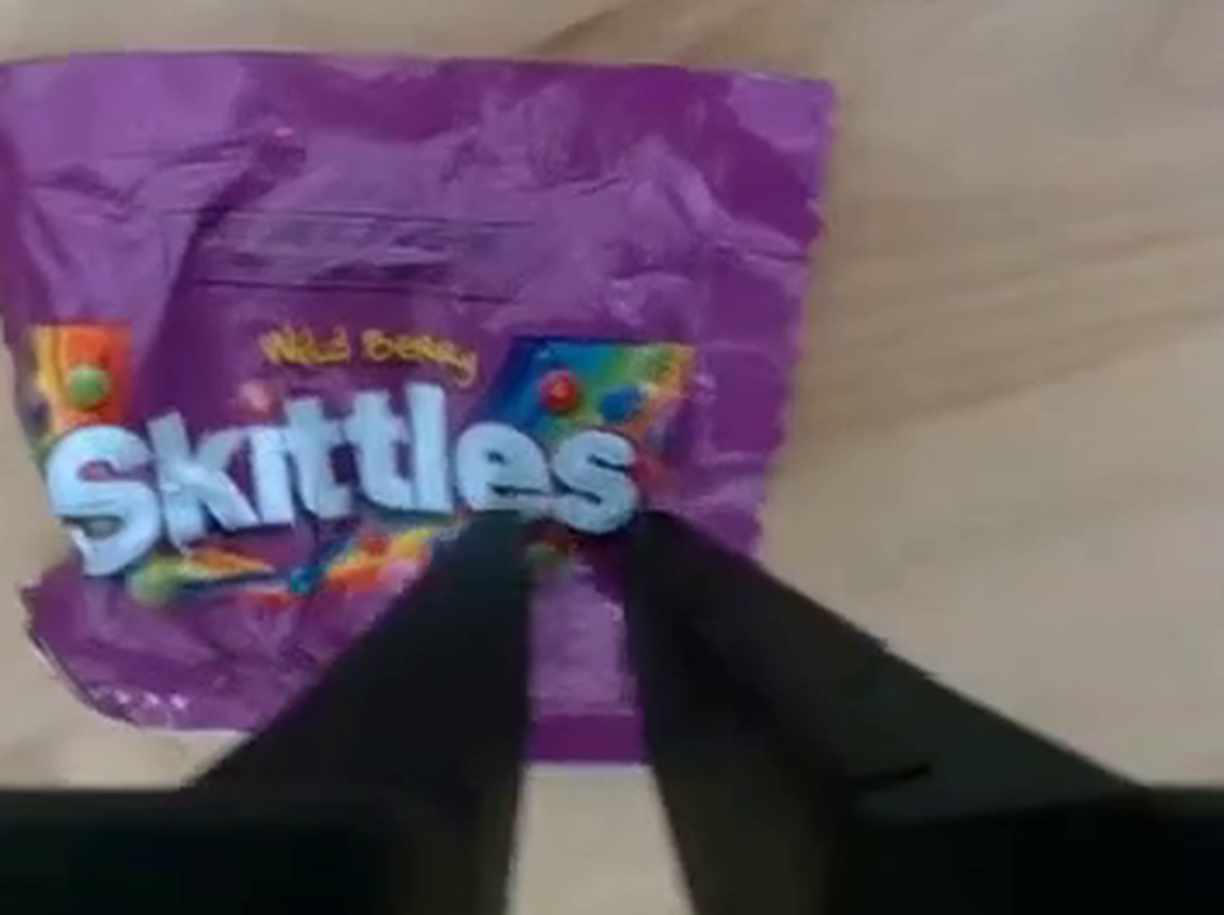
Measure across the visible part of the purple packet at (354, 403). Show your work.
Real span ≈ 6.8 cm
Opposite edges: (19, 393), (781, 418)
Apparent span = √((781 - 19)² + (418 - 393)²) = 762 px
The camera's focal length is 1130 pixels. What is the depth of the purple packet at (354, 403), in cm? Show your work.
Distance = focal length × real span / apparent span = 1130 × 6.8 / 762 = 10.1 cm
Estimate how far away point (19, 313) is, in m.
0.099
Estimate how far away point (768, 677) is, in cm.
7.1
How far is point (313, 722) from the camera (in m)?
0.065
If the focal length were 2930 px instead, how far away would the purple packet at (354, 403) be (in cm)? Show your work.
Distance = focal length × real span / apparent span = 2930 × 6.8 / 762 = 26.1 cm
